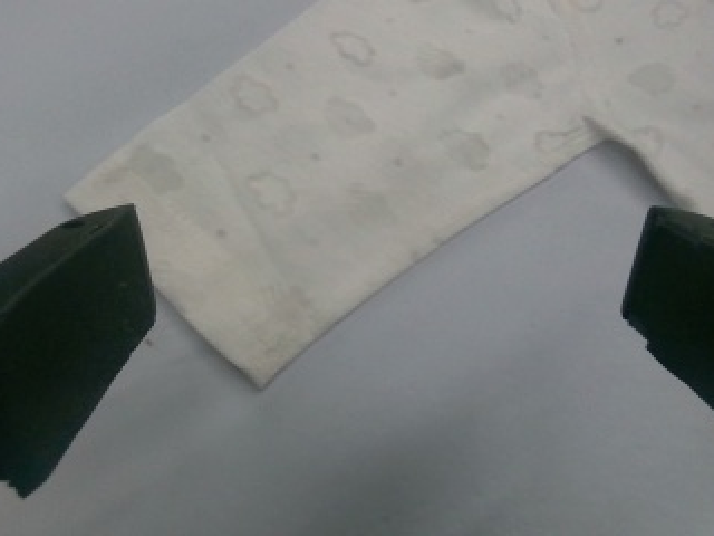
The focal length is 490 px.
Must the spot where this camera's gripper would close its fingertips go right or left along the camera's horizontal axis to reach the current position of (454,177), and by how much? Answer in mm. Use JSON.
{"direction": "right", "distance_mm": 30}

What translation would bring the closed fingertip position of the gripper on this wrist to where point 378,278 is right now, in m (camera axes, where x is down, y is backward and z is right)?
(0.008, -0.051, 0.003)

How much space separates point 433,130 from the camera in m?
0.18

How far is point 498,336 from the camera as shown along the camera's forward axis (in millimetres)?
159

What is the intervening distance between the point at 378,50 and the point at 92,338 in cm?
15.4

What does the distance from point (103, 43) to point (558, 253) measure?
178 millimetres

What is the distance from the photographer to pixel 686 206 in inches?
7.12

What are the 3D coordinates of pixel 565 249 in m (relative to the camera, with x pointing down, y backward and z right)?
(-0.007, -0.172, 0.074)

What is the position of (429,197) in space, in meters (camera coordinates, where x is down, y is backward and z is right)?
(-0.025, -0.170, 0.025)

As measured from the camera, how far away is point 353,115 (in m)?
0.17

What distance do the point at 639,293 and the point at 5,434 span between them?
3.82 inches

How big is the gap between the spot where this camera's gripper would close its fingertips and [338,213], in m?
0.06

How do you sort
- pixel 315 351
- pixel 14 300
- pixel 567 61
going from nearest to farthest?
pixel 14 300 → pixel 315 351 → pixel 567 61

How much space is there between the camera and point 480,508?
0.470 ft

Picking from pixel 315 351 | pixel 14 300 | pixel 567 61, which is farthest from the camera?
pixel 567 61

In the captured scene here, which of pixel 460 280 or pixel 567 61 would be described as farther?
pixel 567 61

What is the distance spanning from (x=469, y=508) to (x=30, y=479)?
0.12 metres

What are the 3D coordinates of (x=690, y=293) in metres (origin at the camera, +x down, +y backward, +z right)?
(0.004, -0.075, 0.052)

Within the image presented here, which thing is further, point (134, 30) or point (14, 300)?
point (134, 30)

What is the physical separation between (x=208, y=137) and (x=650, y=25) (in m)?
0.18

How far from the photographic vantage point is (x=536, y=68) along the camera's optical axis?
0.628 feet

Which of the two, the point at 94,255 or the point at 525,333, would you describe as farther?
the point at 525,333

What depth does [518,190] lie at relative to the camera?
0.17 metres

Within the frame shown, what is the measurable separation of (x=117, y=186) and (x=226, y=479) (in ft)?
0.32

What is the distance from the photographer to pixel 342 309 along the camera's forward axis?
0.15 meters

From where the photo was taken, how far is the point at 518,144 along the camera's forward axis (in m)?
0.18

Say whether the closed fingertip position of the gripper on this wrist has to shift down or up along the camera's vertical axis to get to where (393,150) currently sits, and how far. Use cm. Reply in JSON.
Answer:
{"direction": "up", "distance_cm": 3.7}
